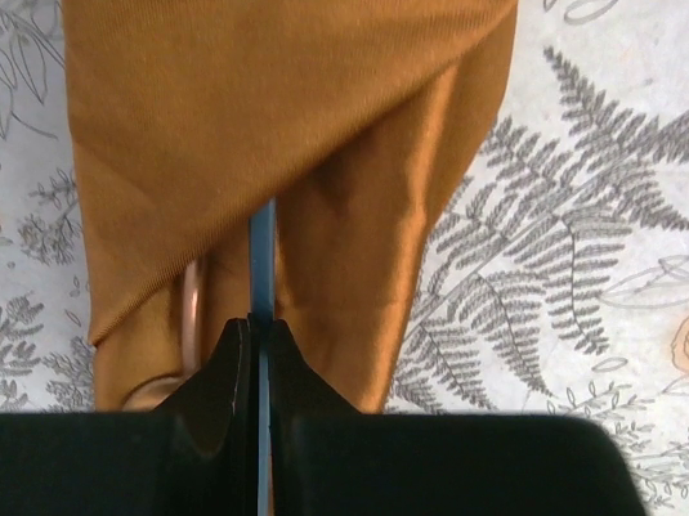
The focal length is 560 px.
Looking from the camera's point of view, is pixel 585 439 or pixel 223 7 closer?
pixel 585 439

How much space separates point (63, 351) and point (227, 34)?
139mm

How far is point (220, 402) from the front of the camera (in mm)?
85

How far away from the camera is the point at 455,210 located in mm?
146

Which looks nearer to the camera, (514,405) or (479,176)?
(479,176)

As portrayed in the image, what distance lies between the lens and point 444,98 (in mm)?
109

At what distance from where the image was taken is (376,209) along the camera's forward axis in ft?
0.40

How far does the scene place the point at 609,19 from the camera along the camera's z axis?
11.8 centimetres

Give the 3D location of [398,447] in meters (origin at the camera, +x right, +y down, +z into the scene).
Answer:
(0.003, 0.011, 0.034)

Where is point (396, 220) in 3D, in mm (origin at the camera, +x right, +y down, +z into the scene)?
(11, -8, 124)

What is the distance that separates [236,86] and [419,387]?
121 millimetres

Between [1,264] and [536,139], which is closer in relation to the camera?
[536,139]

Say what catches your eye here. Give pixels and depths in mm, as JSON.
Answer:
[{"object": "thin blue-grey utensil handle", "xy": [262, 263], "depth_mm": 131}, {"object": "case", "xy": [287, 108], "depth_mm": 105}, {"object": "copper-coloured spoon", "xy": [189, 327], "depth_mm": 152}]

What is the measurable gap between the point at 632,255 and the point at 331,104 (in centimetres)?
9.4

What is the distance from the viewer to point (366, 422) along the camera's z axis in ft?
0.11

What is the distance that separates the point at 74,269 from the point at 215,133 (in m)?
0.09

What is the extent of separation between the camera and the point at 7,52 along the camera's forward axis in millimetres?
123

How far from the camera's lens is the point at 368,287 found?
13.7cm
